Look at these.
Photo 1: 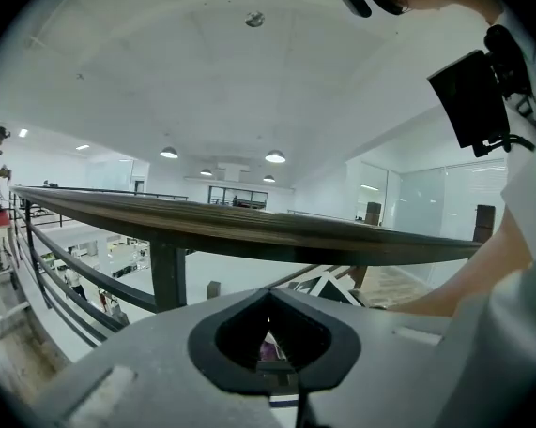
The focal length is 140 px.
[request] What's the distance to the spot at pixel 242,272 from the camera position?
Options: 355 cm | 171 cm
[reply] 171 cm
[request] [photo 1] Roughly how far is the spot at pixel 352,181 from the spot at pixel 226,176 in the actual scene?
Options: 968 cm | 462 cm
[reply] 462 cm
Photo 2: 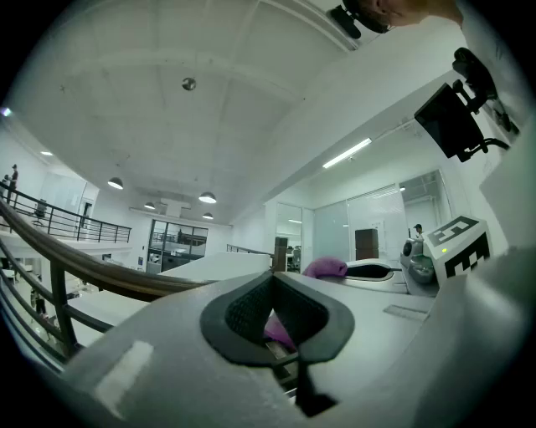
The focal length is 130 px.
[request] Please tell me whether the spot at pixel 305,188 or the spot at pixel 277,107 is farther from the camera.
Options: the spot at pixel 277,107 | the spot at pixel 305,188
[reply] the spot at pixel 305,188
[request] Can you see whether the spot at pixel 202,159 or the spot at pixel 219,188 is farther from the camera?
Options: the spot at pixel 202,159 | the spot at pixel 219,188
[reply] the spot at pixel 219,188
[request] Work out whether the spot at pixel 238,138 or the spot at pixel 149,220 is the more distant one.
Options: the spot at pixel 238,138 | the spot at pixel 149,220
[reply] the spot at pixel 149,220
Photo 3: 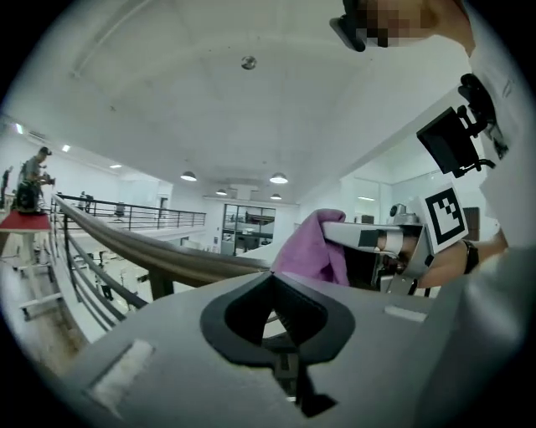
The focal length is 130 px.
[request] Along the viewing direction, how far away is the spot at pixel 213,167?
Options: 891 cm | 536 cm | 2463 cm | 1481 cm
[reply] 536 cm
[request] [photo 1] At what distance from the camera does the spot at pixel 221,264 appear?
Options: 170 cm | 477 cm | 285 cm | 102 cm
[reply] 170 cm
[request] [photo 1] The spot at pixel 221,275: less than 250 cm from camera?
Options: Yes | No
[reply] Yes
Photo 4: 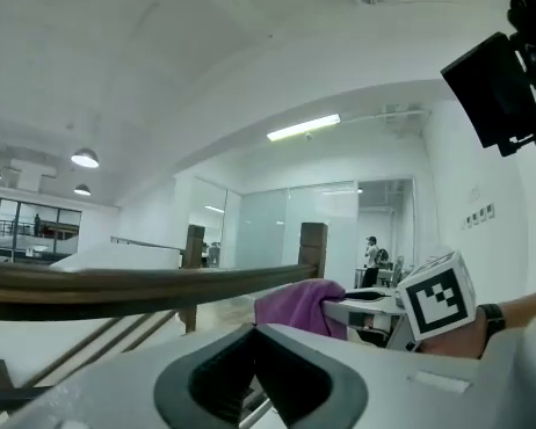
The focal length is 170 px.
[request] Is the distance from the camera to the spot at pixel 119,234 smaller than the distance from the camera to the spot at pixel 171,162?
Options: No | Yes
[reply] No
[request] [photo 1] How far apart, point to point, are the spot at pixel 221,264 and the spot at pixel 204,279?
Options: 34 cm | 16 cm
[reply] 34 cm
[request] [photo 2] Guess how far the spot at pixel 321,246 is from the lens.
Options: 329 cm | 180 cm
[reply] 329 cm
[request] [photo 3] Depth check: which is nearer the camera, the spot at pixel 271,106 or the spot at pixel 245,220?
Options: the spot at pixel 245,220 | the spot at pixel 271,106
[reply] the spot at pixel 271,106
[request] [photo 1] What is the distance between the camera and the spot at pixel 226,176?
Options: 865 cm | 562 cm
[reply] 562 cm
